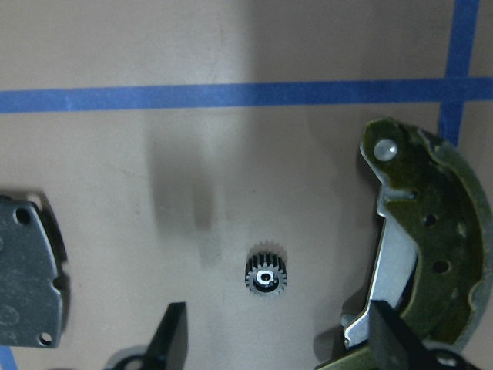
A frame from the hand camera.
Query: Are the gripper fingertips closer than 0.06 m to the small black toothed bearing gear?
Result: yes
